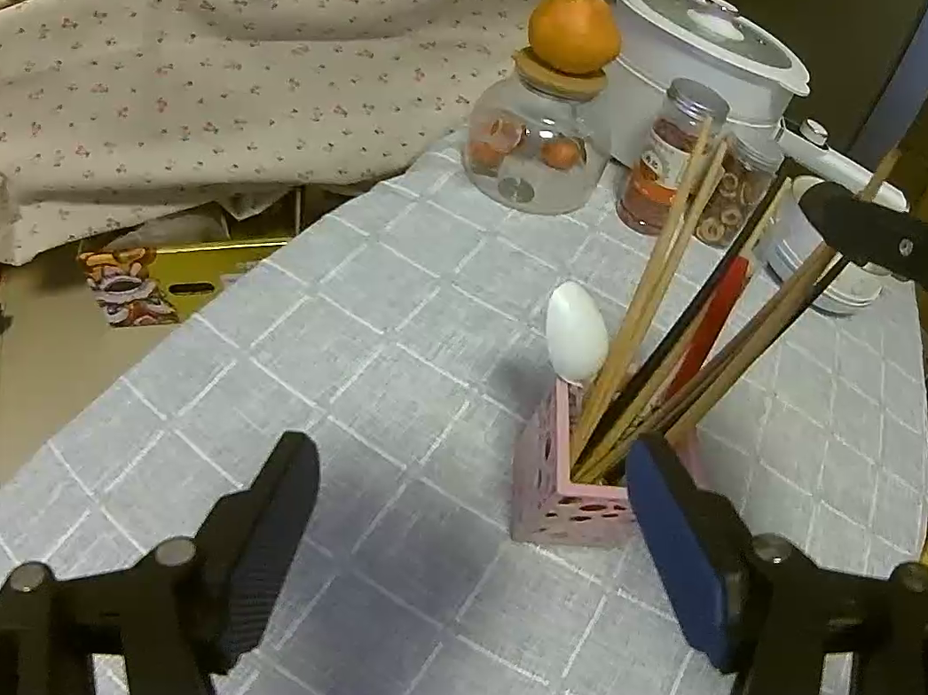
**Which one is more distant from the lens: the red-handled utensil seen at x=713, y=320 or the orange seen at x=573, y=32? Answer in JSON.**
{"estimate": "orange"}

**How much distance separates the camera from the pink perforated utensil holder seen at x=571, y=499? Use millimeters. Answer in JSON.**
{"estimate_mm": 246}

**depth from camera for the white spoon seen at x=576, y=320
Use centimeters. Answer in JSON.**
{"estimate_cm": 24.4}

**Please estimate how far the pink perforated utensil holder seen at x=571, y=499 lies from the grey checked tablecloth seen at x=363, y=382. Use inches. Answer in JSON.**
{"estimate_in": 6.4}

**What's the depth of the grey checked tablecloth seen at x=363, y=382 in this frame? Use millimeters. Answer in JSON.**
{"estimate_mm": 348}

